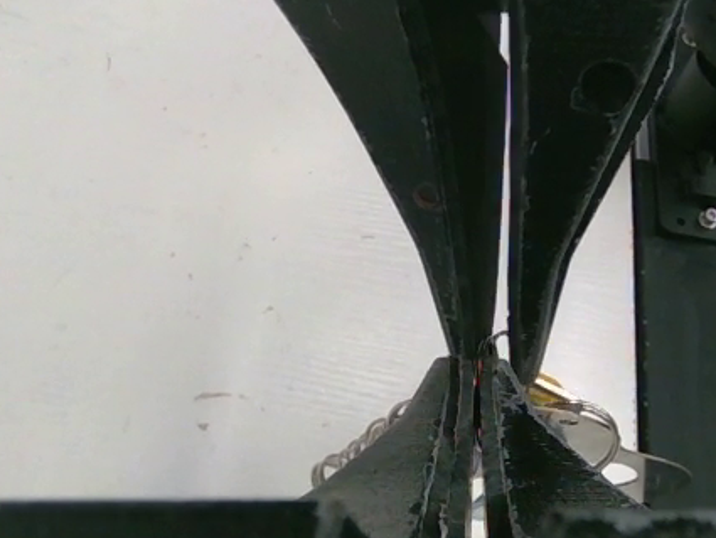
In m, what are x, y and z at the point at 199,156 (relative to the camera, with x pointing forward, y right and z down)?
(0.463, -0.092, -0.067)

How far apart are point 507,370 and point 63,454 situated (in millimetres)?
305

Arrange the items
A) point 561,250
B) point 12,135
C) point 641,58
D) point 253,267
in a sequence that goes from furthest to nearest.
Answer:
point 12,135, point 253,267, point 561,250, point 641,58

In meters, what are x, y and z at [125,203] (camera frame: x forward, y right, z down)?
(0.444, -0.129, -0.037)

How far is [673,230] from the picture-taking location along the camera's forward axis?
1.489 feet

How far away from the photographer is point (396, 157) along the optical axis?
119mm

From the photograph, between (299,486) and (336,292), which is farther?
(336,292)

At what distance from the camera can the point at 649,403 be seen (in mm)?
402

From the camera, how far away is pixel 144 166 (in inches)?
17.96

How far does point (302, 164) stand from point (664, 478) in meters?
0.284

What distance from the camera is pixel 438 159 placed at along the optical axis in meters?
0.115

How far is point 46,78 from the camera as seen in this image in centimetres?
48.2

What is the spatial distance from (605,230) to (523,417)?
0.382 meters

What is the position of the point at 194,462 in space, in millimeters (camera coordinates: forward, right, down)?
(377, -79, 96)

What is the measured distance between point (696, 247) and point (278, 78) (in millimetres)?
296

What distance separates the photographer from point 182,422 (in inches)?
15.19

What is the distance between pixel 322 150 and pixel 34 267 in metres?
0.172

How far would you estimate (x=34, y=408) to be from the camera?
386mm

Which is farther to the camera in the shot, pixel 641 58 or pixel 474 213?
pixel 474 213

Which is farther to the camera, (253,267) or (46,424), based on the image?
(253,267)

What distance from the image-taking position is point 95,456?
37.6 cm

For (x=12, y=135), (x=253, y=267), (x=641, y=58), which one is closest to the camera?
(x=641, y=58)

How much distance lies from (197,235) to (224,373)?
0.085m
